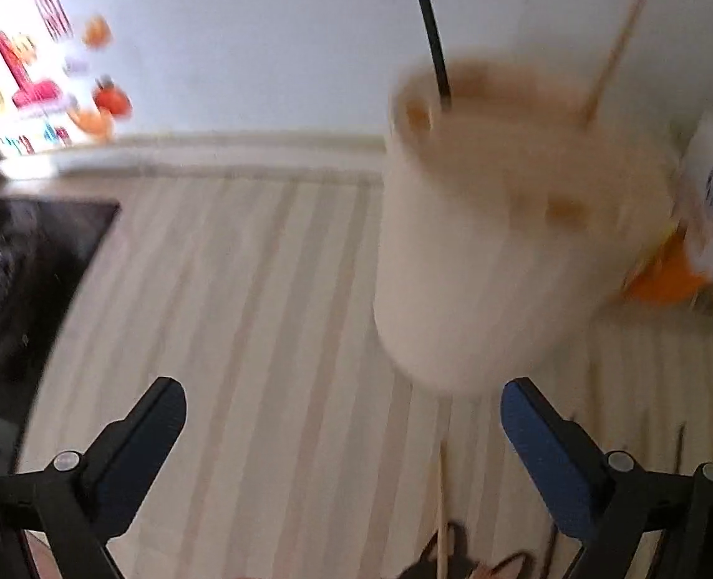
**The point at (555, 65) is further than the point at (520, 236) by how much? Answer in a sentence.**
The point at (555, 65) is more remote from the camera than the point at (520, 236) by 12.3 cm.

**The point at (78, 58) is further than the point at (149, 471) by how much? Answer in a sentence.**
The point at (78, 58) is more remote from the camera than the point at (149, 471) by 20.0 cm.

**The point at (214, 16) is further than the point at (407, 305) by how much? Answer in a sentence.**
The point at (214, 16) is more remote from the camera than the point at (407, 305) by 3.7 cm.

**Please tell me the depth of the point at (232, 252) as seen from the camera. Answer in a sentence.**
In camera coordinates, the point at (232, 252) has a depth of 36.1 cm.

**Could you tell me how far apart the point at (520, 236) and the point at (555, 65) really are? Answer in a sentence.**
The vector from the point at (520, 236) to the point at (555, 65) has a length of 23.0 cm.

